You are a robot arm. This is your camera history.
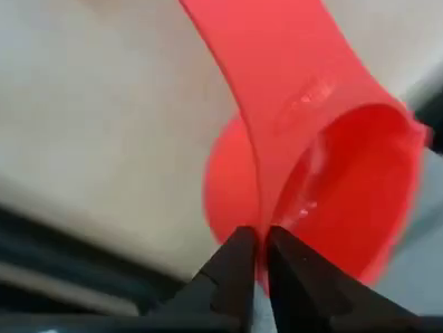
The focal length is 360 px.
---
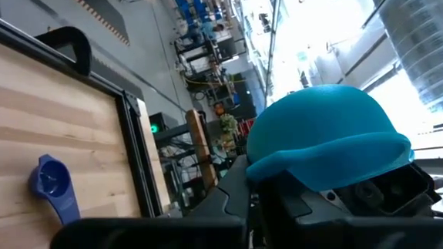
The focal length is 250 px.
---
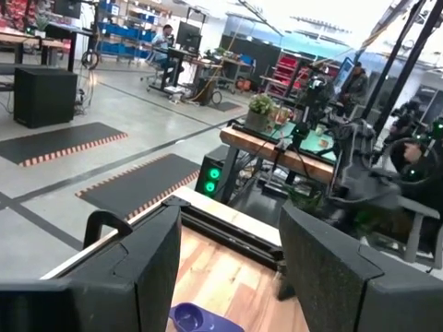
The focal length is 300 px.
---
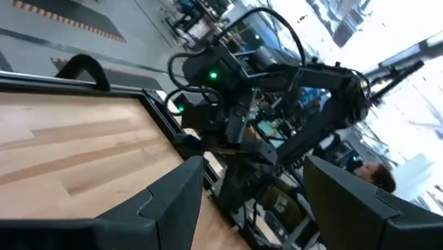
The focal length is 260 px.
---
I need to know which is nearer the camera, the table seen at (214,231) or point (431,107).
The table seen at (214,231).

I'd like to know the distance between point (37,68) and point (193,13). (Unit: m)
~4.030 metres.

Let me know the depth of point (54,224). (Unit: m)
~0.036 metres.

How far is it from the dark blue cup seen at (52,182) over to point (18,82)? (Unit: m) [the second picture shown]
~0.152 metres.

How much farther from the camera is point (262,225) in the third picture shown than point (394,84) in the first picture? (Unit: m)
0.626 metres.

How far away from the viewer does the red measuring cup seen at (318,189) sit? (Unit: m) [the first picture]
~0.146 metres.

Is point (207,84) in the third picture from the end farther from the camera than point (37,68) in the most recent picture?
Yes.

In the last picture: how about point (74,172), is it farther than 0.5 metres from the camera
No.

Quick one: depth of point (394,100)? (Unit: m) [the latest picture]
~4.376 metres.

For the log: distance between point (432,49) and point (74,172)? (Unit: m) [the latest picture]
~2.723 metres.

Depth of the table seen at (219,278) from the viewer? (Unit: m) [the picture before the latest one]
~0.604 metres.

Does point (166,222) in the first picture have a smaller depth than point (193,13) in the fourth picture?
Yes.

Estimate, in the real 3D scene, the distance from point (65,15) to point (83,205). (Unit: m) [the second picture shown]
~2.319 metres.

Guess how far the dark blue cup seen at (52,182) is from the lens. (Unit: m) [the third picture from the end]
~0.342 metres.

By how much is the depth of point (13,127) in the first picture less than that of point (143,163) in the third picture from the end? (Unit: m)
0.464 metres.

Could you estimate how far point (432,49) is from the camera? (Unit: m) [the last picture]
~2.076 metres.

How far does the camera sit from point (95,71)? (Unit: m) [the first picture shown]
~0.166 metres.

